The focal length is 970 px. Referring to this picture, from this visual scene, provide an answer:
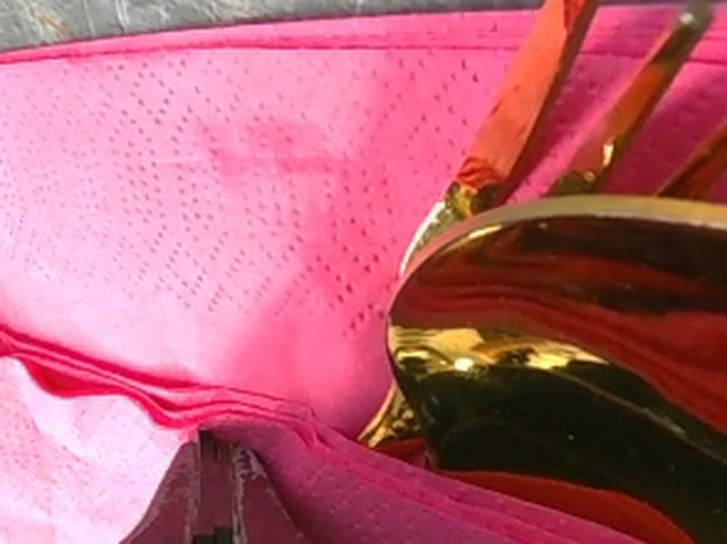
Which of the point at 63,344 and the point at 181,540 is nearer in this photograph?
the point at 181,540

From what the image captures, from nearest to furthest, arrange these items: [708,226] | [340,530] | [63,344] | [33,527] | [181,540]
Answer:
[708,226], [181,540], [340,530], [63,344], [33,527]

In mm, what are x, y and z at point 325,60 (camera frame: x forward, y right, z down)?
(104, -4, -22)

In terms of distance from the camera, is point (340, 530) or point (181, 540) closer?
point (181, 540)

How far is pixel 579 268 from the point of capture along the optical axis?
84mm

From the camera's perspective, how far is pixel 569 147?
9.0cm

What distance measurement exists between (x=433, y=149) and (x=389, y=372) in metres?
0.029

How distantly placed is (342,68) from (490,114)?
0.019m

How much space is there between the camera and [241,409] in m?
0.135

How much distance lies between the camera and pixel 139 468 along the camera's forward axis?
15.6 cm

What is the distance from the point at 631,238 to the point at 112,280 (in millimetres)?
87

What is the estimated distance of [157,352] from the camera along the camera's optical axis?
0.144 m

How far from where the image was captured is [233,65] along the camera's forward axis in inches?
4.40

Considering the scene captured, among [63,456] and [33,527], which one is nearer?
[63,456]

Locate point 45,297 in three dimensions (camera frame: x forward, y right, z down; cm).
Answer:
(15.8, -5.4, 0.4)

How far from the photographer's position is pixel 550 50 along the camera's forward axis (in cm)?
8.6

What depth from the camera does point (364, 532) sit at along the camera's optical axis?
118 mm

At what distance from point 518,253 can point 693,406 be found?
1.9 cm

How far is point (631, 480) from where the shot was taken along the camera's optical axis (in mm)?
92

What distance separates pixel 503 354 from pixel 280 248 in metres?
0.036

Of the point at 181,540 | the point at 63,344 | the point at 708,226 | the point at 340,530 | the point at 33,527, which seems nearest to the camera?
the point at 708,226

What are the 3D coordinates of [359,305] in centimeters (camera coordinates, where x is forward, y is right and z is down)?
(11.5, -0.1, 0.4)
